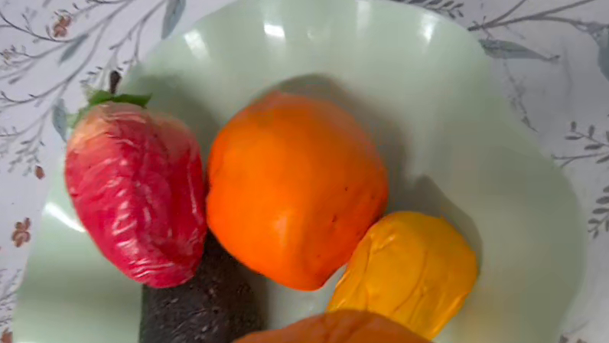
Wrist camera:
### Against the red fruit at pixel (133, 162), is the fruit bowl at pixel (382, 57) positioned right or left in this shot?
right

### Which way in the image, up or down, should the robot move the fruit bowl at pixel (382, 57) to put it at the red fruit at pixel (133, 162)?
down

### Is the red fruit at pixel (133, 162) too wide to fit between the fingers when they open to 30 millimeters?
yes

